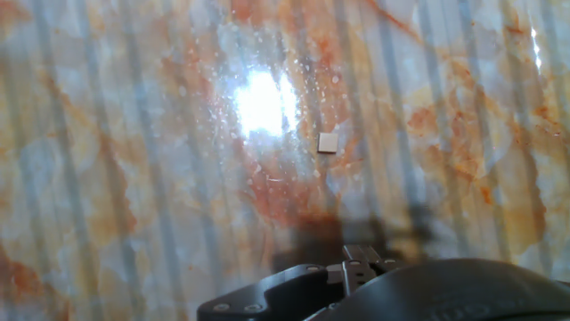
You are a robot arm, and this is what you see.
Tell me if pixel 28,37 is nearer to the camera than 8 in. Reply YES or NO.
NO.
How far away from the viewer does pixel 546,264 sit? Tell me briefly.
17.9 in, roughly.
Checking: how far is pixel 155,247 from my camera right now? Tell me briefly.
Depth: 17.4 in.
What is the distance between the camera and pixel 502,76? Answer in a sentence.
That's 17.6 in.
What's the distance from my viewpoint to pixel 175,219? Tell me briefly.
About 17.3 in.
